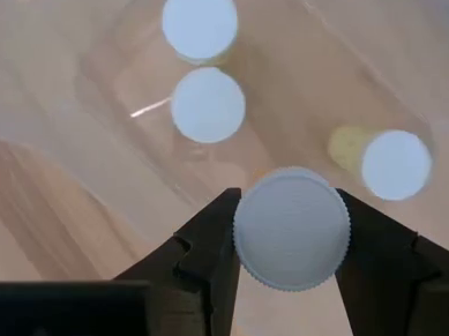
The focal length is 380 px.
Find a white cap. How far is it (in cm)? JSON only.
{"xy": [292, 218], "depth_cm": 8.0}
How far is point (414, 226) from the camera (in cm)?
21.2
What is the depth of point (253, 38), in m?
0.198
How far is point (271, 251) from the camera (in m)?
0.079
